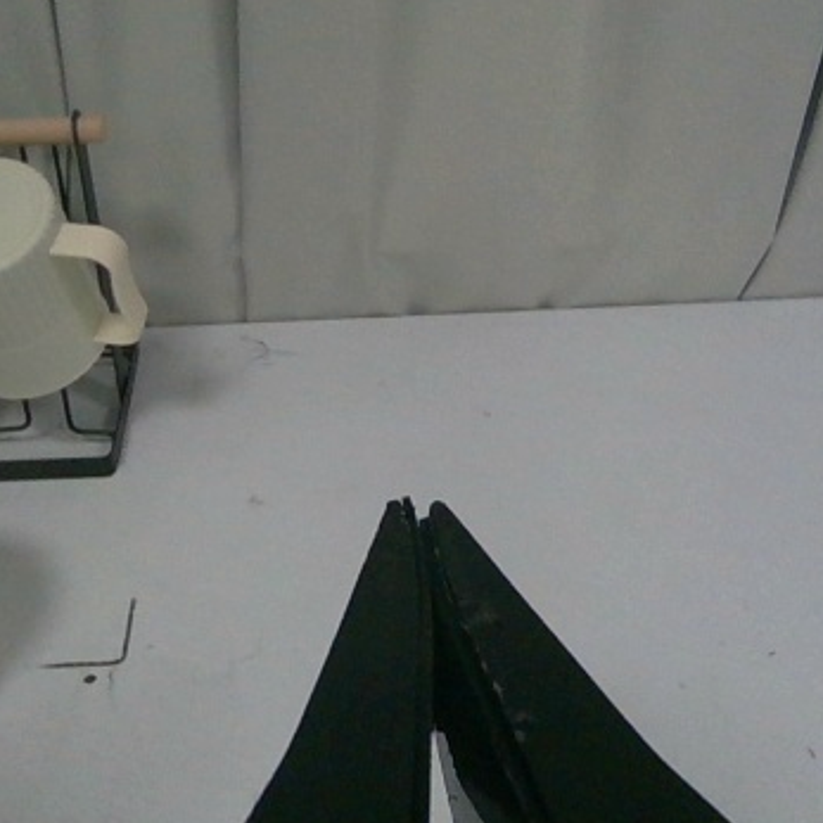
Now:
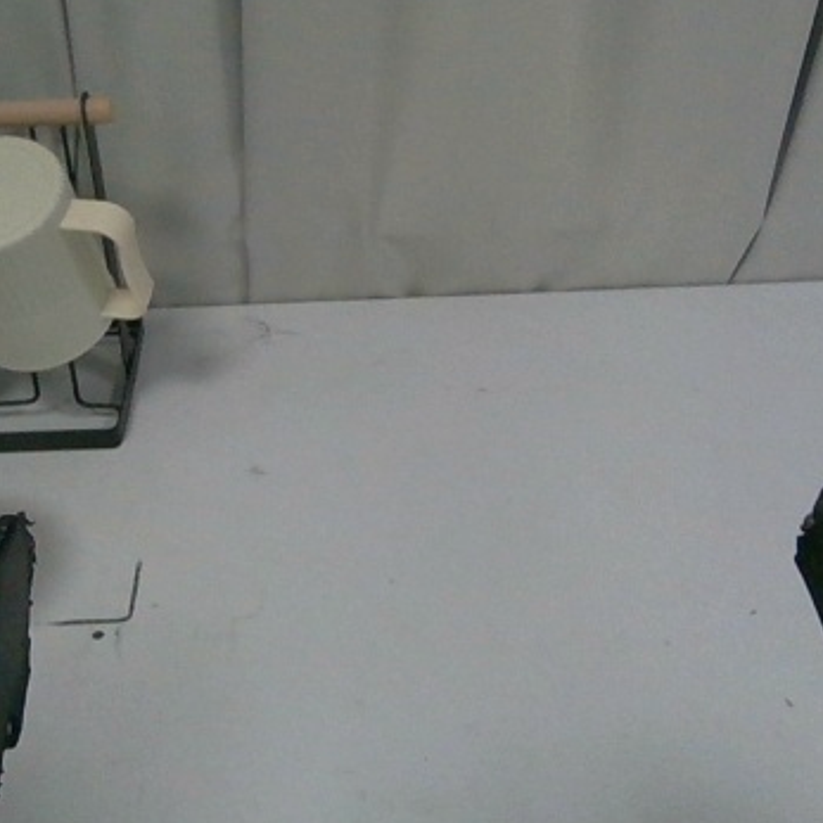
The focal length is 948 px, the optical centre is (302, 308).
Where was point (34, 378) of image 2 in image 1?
[25, 405]
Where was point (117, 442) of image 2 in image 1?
[110, 470]
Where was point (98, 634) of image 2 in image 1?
[90, 678]
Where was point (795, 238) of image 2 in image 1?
[807, 253]
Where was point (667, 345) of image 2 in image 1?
[677, 365]
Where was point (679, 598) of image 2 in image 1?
[694, 638]
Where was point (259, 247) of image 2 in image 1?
[257, 265]
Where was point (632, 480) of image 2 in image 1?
[643, 510]
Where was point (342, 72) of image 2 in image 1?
[342, 86]
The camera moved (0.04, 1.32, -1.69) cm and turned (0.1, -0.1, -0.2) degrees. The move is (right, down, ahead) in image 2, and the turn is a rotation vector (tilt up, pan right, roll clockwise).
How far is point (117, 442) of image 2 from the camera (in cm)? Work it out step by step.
Same point in image 1: (110, 470)
Lens distortion: small
With the camera's turn undone = (110, 470) rotated by (-0.1, 0.1, 0.2) degrees = (111, 471)
Parallax in y = 471 − 442 = 29 px
Pixels from centre = 471 − 308 = 163 px
Depth = (focal length × move down − pixels from centre × move ahead) ÷ parallax = (948 × 1.32 − 163 × (-1.69)) ÷ 29 = (1251.36 − (-275.47)) ÷ 29 = 1526.83 ÷ 29 = 52.6 cm
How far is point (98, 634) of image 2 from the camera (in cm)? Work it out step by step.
Same point in image 1: (90, 678)
Lens distortion: small
With the camera's turn undone = (90, 678) rotated by (-0.1, 0.1, 0.2) degrees = (90, 679)
Parallax in y = 679 − 634 = 45 px
Pixels from centre = 679 − 308 = 371 px
Depth = (focal length × move down − pixels from centre × move ahead) ÷ parallax = (948 × 1.32 − 371 × (-1.69)) ÷ 45 = (1251.36 − (-626.99)) ÷ 45 = 1878.35 ÷ 45 = 41.7 cm
